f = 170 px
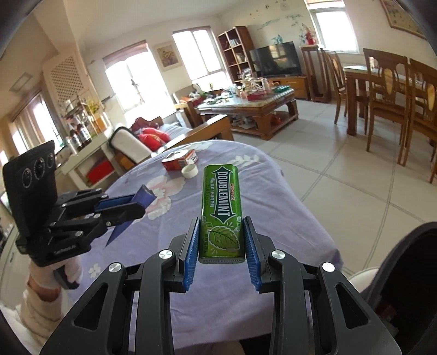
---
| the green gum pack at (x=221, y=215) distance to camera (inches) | 5 |
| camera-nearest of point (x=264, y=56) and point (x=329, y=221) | point (x=329, y=221) |
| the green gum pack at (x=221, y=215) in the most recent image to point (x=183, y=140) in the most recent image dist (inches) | 42 |
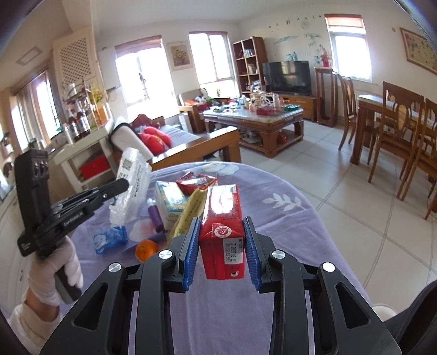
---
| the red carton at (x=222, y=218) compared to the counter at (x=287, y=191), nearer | red carton |
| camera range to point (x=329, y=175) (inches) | 56 |
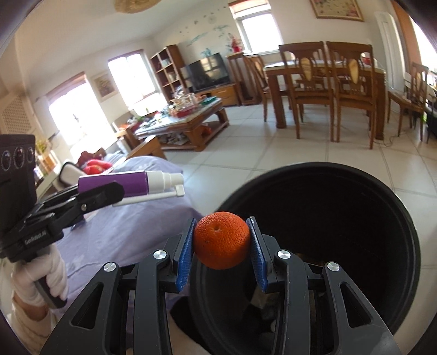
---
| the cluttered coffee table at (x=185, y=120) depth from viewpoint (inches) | 73 |
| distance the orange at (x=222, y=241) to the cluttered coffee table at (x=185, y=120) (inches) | 78 |
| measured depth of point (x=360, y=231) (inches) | 7 |
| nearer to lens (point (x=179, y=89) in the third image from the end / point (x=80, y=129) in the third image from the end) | point (x=80, y=129) in the third image from the end |
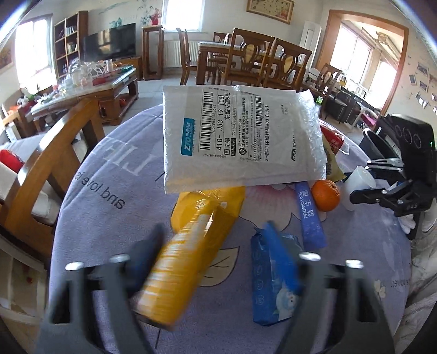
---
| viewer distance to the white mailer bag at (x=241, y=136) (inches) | 5 |
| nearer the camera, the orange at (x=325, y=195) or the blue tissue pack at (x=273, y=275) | blue tissue pack |
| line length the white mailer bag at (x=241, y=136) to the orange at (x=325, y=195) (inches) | 4 |
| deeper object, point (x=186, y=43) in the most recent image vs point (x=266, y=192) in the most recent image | point (x=186, y=43) in the most recent image |
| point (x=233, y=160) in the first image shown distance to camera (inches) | 14 |
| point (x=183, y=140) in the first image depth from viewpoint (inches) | 44 |
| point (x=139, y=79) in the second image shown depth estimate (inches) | 105 |
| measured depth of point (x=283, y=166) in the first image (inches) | 57 |
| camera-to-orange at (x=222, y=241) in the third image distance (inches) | 4 |
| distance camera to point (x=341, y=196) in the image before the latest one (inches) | 8 |
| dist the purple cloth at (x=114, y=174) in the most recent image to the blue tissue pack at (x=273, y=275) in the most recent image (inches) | 7 |
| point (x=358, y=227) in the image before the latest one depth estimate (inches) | 8 |
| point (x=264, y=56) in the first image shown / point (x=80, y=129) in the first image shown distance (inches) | 145 |
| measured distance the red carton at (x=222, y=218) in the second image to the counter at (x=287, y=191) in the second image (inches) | 9 |
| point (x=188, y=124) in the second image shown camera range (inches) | 119 |
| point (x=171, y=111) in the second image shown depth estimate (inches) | 132 |
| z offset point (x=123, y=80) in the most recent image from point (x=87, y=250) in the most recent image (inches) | 49 |
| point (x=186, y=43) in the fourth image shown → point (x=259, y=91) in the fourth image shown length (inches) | 94 |
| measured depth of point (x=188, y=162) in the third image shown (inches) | 79 |
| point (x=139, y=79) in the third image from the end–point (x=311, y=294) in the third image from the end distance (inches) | 149 |
